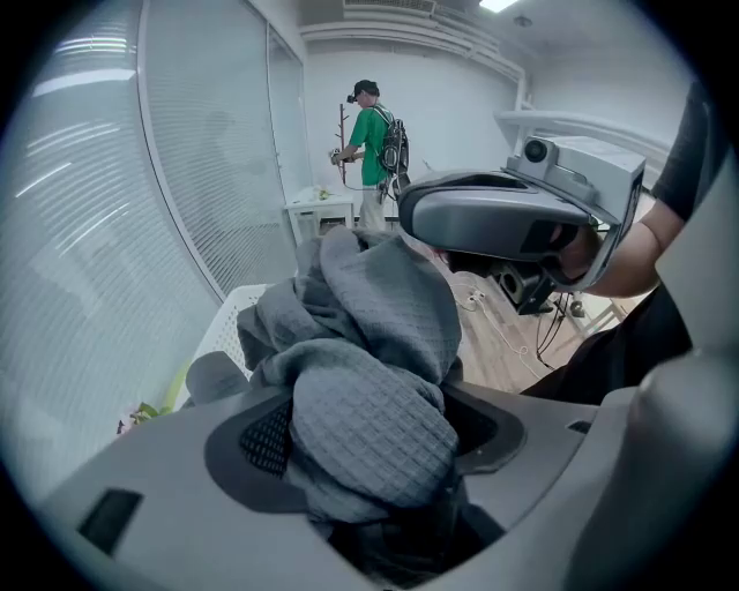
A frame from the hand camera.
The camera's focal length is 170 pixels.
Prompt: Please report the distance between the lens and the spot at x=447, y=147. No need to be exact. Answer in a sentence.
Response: The spot at x=447, y=147 sits about 2.0 meters away.

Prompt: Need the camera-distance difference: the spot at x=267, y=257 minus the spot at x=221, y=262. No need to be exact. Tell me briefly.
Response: By about 0.5 meters.

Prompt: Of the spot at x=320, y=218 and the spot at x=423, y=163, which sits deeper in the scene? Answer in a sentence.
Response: The spot at x=320, y=218, it's more distant.

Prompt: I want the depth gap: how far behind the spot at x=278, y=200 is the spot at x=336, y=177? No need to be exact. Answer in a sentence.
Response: That's about 1.0 meters.

